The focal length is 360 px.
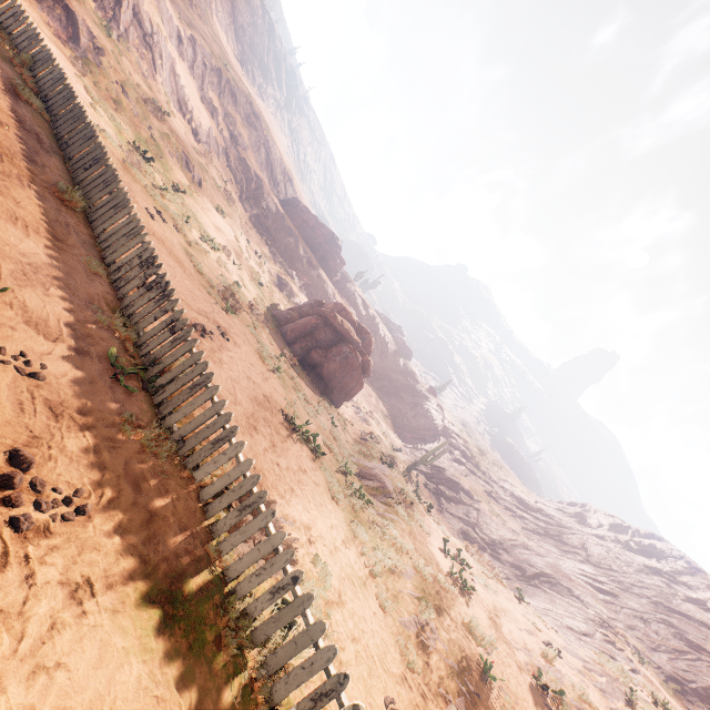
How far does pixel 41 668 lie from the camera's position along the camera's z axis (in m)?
2.30

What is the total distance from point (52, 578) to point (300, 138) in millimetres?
89940

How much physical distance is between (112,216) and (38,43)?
7762 mm

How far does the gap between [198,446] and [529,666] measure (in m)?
11.6

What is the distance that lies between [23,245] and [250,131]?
171ft

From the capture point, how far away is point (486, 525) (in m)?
34.2

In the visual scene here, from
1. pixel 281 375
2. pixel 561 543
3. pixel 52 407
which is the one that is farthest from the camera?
pixel 561 543

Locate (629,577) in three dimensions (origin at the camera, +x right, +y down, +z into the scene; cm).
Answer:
(2678, 2169, 3462)

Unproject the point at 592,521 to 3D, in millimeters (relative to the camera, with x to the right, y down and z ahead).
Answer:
(34731, 24368, 51812)

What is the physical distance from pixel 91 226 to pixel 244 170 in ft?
133

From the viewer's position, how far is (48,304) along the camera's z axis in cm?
473

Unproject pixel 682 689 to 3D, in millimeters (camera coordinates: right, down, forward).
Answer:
(18324, 18697, 19844)

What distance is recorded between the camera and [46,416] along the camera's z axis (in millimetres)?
3682

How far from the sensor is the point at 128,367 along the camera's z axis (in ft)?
17.9

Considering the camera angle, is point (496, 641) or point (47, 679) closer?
point (47, 679)

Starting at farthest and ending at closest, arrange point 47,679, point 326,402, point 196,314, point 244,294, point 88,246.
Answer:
point 326,402, point 244,294, point 196,314, point 88,246, point 47,679

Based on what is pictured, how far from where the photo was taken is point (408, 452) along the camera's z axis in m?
44.3

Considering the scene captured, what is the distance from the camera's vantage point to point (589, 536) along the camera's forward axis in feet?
144

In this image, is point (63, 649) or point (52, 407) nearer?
point (63, 649)

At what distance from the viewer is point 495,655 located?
31.1 feet

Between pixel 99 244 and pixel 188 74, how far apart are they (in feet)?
130

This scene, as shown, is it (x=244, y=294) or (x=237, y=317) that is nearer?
(x=237, y=317)

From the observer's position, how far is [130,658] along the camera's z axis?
2746 mm
